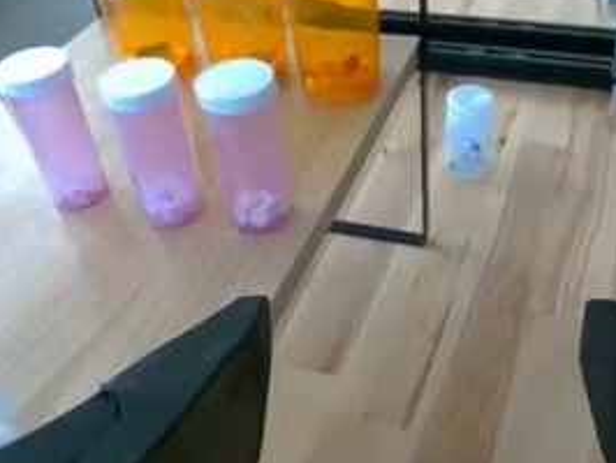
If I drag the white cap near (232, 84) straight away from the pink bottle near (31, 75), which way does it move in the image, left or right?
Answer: Right.
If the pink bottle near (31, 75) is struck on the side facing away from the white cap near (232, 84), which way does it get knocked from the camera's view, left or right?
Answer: Right.
